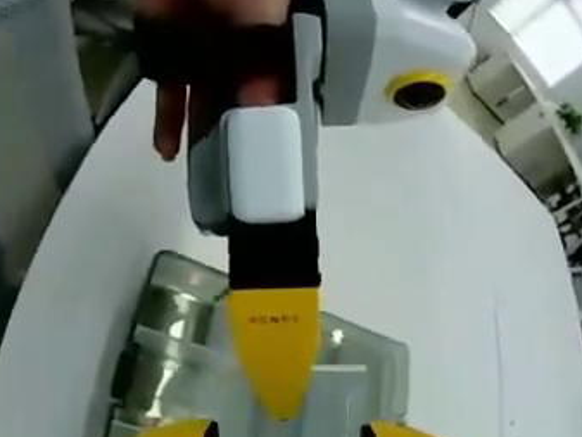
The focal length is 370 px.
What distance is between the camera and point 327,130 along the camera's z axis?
1.475 feet

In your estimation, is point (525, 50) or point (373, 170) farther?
point (525, 50)

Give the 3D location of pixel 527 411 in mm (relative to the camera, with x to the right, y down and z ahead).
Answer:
(389, 300, 439)

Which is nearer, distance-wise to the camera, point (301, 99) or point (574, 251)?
point (301, 99)

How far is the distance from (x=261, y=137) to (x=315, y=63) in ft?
0.119

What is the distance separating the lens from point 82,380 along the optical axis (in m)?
0.186

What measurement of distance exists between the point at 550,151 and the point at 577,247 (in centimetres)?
107.8

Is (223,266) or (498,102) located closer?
(223,266)

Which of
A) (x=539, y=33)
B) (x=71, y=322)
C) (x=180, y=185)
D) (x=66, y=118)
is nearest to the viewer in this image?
(x=71, y=322)

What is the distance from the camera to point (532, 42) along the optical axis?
3571mm

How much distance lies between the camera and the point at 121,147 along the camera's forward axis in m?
0.282

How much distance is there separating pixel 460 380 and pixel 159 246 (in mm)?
368

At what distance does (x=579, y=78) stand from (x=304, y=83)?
5580 millimetres

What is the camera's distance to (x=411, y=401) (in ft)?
1.052

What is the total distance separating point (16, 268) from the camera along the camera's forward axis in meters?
0.214

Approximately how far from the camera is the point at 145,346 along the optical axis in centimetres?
18.1

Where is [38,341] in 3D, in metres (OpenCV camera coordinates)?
(-0.161, 0.073, 0.182)

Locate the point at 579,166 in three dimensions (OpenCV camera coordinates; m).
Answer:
(2.930, -0.633, 2.858)

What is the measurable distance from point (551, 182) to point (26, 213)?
14.541 ft

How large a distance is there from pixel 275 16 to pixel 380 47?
3.7 centimetres

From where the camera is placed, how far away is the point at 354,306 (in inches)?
13.28

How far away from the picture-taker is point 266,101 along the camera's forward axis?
10.5cm

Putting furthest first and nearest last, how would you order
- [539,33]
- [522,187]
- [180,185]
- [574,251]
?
[539,33] > [574,251] > [522,187] > [180,185]
